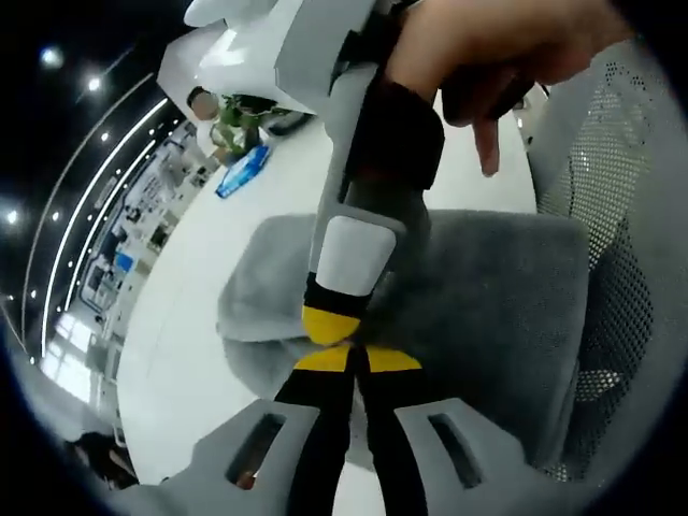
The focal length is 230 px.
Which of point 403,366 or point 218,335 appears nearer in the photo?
point 403,366

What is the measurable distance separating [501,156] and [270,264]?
272 mm

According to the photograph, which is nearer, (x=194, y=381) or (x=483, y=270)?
(x=483, y=270)

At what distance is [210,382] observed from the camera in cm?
20.4

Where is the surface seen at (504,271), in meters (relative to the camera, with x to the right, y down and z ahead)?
(0.098, 0.013, 0.124)

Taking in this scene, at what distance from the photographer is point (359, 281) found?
0.07 meters

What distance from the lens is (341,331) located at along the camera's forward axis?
4.15 inches

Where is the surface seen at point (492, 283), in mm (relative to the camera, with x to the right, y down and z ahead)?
(88, 20, 123)

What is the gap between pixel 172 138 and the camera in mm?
3613

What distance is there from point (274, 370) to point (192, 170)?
3301 millimetres

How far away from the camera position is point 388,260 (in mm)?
70

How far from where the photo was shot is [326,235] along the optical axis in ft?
0.22

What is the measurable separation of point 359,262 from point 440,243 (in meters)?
0.10

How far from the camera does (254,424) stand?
4.6 centimetres

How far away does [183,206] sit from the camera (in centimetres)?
208.2

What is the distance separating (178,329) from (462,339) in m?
0.44

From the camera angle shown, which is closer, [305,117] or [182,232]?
[305,117]

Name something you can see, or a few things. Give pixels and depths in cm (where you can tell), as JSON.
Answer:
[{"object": "potted plant", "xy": [240, 112]}, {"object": "blue packet", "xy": [242, 172], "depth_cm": 49.6}, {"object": "grey towel", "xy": [484, 290], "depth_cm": 12.2}, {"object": "white counter", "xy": [177, 323], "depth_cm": 32.3}]
